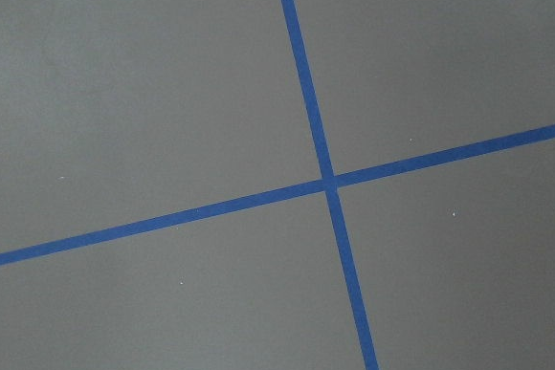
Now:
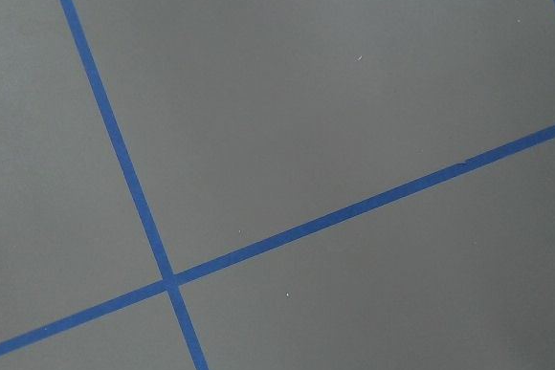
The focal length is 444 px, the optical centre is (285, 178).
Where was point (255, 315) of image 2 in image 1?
[414, 230]
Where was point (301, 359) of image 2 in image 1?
[458, 283]
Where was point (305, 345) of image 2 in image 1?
[464, 269]
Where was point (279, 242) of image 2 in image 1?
[452, 157]
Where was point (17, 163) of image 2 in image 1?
[192, 45]
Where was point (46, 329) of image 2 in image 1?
[201, 211]
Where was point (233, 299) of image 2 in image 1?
[394, 210]
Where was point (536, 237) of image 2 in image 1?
out of view
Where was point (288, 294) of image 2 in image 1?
[453, 213]
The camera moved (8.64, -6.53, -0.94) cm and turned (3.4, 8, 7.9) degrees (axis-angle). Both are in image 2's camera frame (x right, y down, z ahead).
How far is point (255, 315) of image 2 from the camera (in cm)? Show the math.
Same point in image 1: (414, 230)
Lens distortion: small
Without the rotation = (414, 230) rotated by (-3.4, -8, -7.9) degrees = (357, 241)
Parallax in x = 357 − 255 = 102 px
Pixels from centre = 357 − 285 = 72 px
Depth = (focal length × move right − pixels from centre × move ahead) / parallax = (444 × 8.64 − 72 × (-0.94)) / 102 = (3836.16 − (-67.68)) / 102 = 3903.84 / 102 = 38.3 cm
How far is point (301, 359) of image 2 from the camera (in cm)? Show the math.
Same point in image 1: (458, 283)
Lens distortion: small
Without the rotation = (458, 283) rotated by (-3.4, -8, -7.9) degrees = (406, 286)
Parallax in x = 406 − 301 = 105 px
Pixels from centre = 406 − 285 = 121 px
Depth = (focal length × move right − pixels from centre × move ahead) / parallax = (444 × 8.64 − 121 × (-0.94)) / 105 = (3836.16 − (-113.74)) / 105 = 3949.9 / 105 = 37.6 cm
